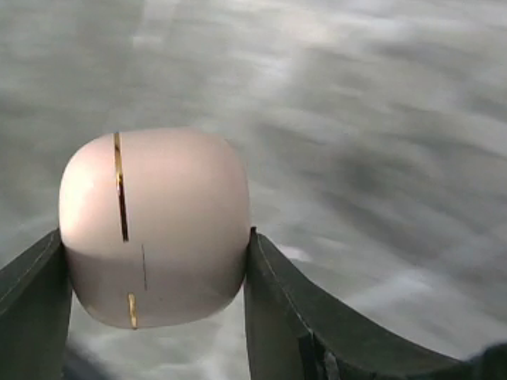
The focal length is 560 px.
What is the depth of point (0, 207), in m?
0.290
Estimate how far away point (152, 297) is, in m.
0.126
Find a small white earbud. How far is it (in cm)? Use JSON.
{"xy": [156, 221], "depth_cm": 12.2}
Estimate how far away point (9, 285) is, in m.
0.102
